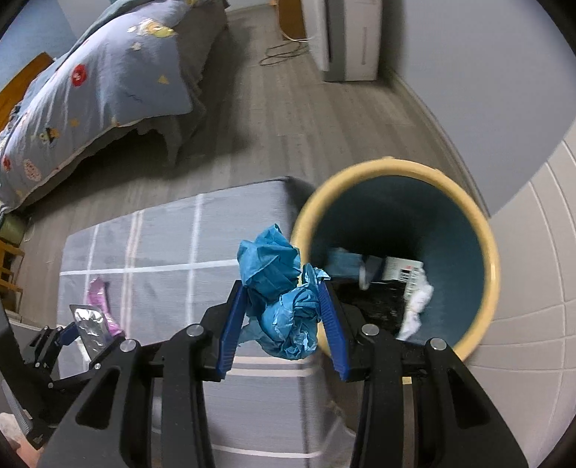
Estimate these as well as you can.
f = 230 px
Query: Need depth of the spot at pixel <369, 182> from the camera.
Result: approx. 272 millimeters
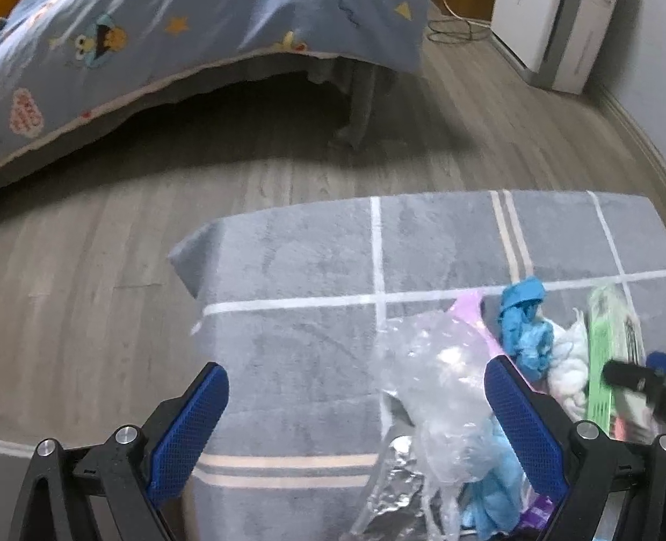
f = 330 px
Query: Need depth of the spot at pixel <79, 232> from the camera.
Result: approx. 627 millimeters
